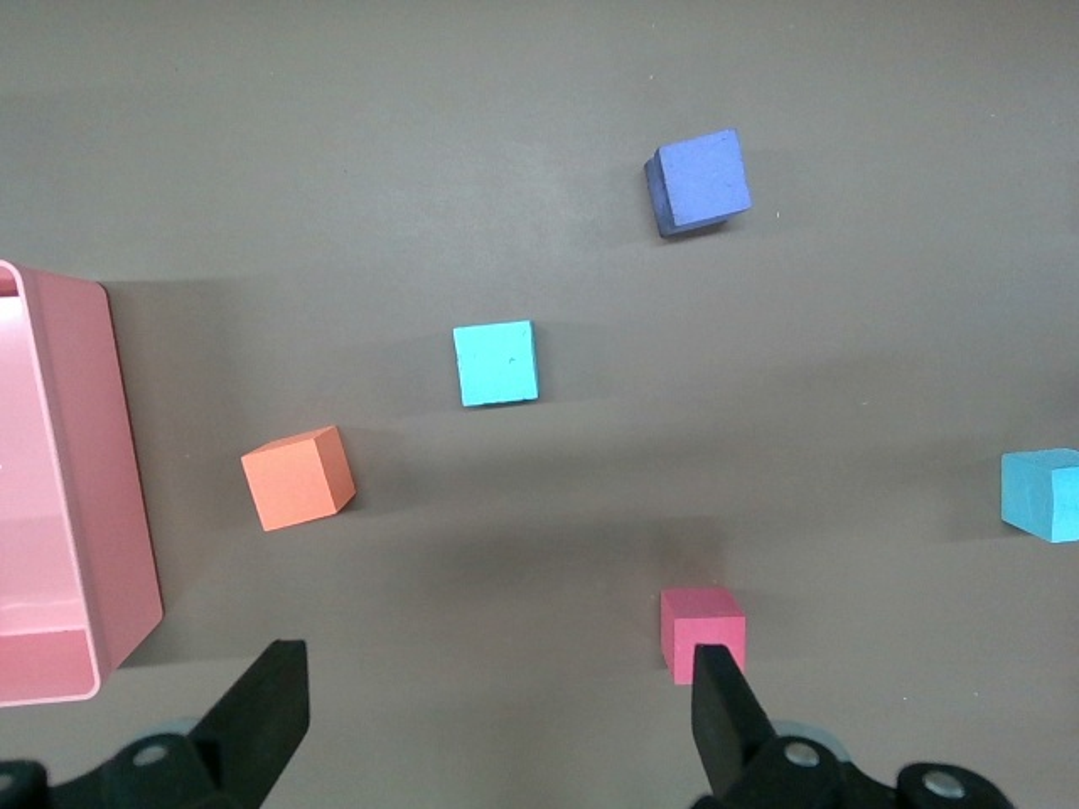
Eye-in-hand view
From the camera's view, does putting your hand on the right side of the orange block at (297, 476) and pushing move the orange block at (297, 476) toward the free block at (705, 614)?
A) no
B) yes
A)
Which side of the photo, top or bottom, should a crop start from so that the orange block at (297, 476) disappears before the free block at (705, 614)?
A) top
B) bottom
A)
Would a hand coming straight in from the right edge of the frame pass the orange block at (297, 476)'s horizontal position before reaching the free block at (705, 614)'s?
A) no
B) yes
A)
